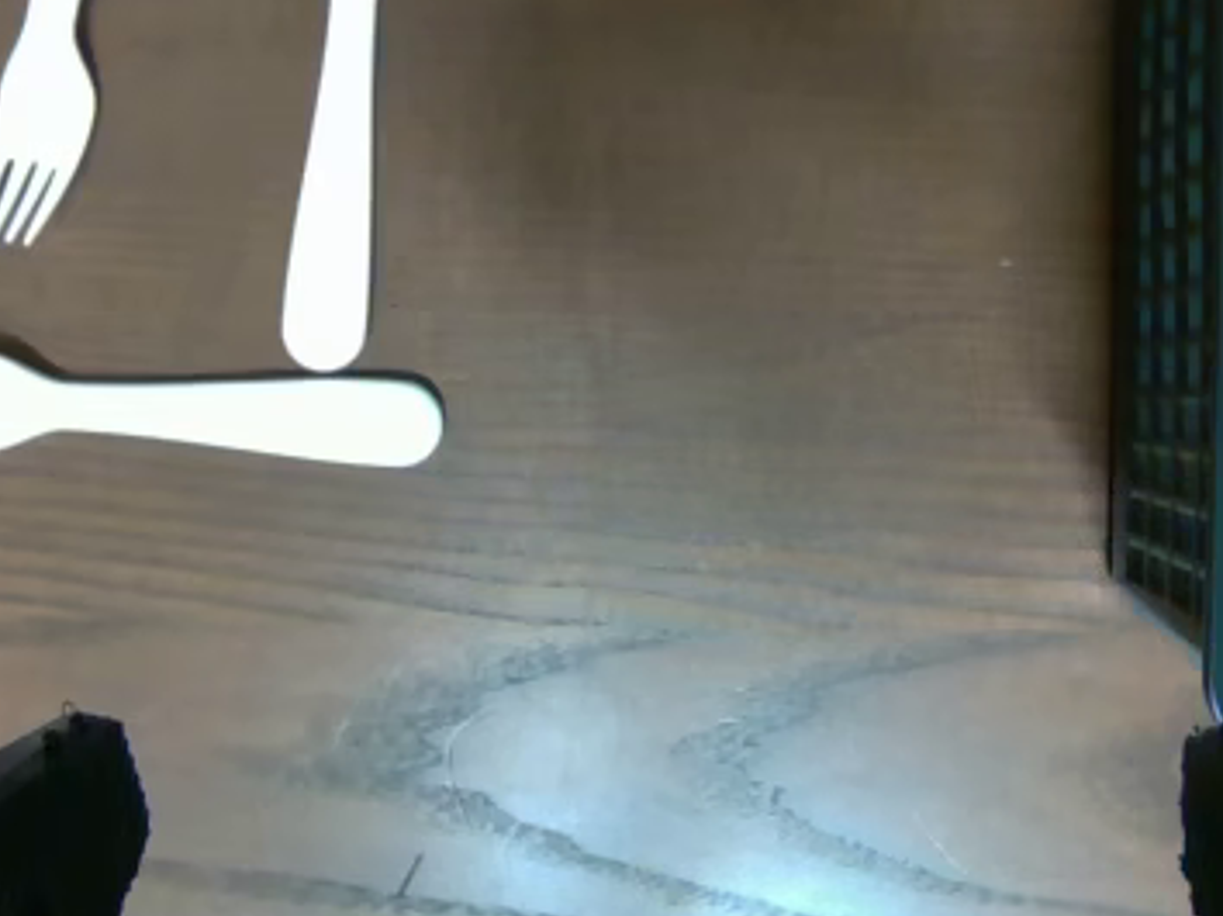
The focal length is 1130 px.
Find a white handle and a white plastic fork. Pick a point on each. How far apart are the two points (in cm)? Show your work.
White handle: at (364, 419), depth ≈ 30.0 cm
White plastic fork: at (50, 91), depth ≈ 30.0 cm
Gap in the image plane ≈ 12.3 cm
Depth gap = 30.0 − 30.0 = 0.0 cm
Total distance = √(gap in the image plane² + depth gap²) = √(12.3² + 0.0²) = 12.3 cm
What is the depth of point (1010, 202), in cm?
30.1
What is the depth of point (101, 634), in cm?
30.2
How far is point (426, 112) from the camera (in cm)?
30.1
